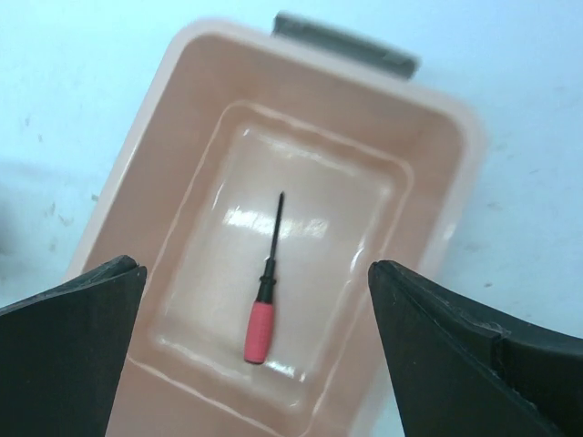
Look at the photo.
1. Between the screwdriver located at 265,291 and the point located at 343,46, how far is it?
Going straight from the point located at 343,46 to the screwdriver located at 265,291 covers 22.2 centimeters.
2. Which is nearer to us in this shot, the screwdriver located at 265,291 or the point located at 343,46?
In the depth comparison of the screwdriver located at 265,291 and the point located at 343,46, the closer one is the point located at 343,46.
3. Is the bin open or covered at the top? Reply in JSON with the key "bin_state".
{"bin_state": "open"}
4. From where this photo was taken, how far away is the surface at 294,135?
The range from the camera to the surface at 294,135 is 38.6 centimeters.
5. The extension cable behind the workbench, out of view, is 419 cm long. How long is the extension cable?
The extension cable is 419 cm long.
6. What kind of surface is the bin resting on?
A pale, whitish surface
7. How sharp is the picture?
Slightly soft and blurry
